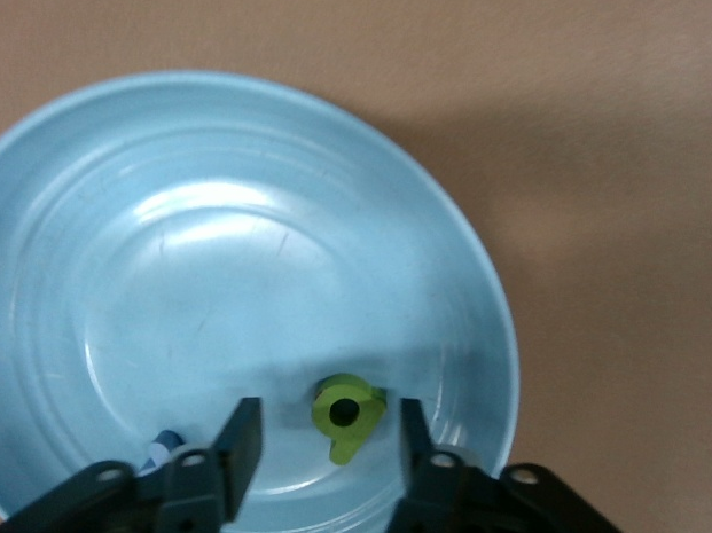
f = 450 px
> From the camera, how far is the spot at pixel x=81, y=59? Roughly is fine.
6 inches
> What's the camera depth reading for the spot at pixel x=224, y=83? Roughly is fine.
5 inches
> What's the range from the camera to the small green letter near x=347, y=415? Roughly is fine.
6 inches
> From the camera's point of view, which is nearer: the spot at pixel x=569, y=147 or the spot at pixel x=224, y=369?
the spot at pixel x=569, y=147
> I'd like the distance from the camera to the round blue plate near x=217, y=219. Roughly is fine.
6 inches
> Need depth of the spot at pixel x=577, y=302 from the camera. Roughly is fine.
6 inches
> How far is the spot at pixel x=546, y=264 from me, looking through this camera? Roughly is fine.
6 inches
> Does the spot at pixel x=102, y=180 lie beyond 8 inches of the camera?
no
